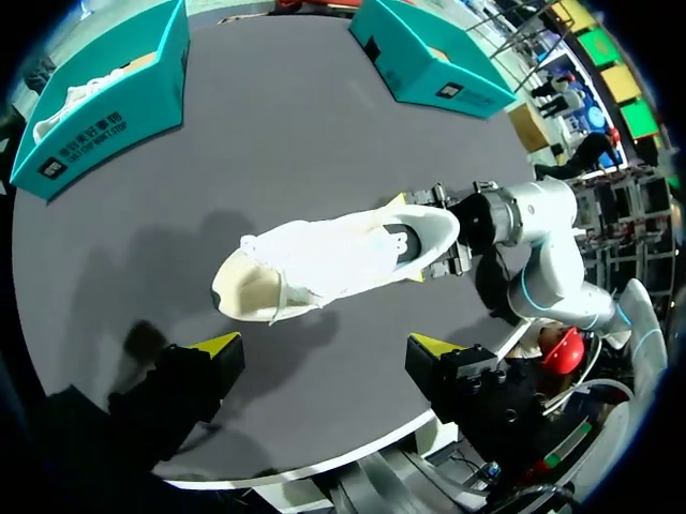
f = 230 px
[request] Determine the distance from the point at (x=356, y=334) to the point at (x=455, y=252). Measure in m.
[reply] 0.180 metres
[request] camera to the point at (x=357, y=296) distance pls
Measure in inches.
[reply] 12.5 inches
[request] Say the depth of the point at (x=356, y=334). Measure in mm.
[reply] 315 millimetres
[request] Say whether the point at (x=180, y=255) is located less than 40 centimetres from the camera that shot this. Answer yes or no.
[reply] yes
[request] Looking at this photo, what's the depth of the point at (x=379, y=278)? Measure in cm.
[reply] 23.1 centimetres
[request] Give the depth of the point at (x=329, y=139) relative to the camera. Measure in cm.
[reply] 32.1 centimetres
